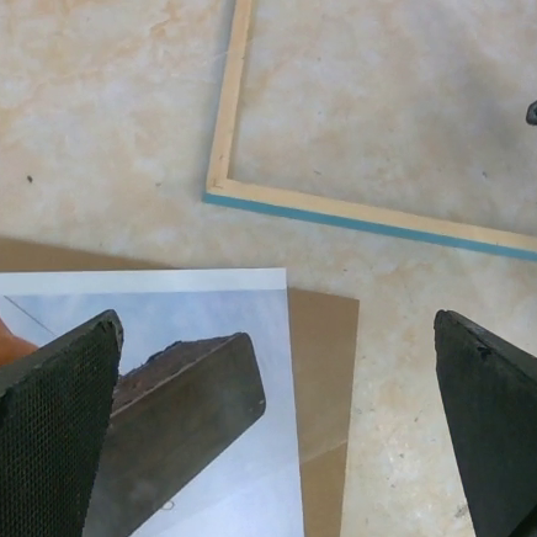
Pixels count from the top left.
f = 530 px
1. how far to the board at [327, 367] from the fingertips
In meters, please.
0.257
